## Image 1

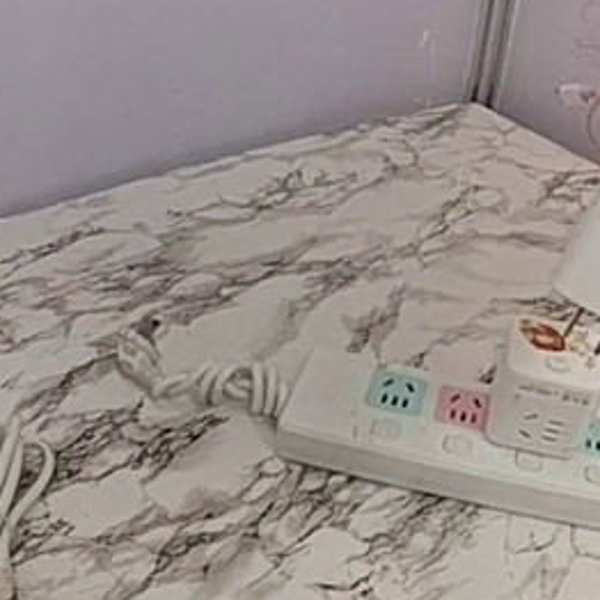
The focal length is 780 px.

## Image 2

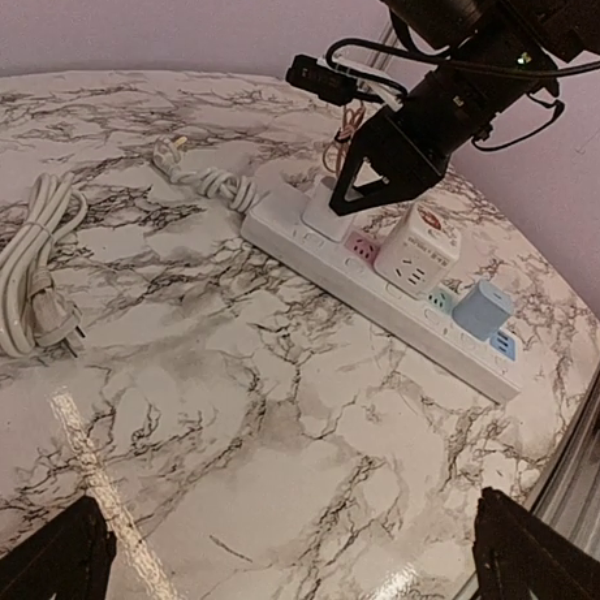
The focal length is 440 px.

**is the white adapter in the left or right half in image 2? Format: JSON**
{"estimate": "right"}

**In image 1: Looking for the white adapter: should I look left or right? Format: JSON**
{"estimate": "right"}

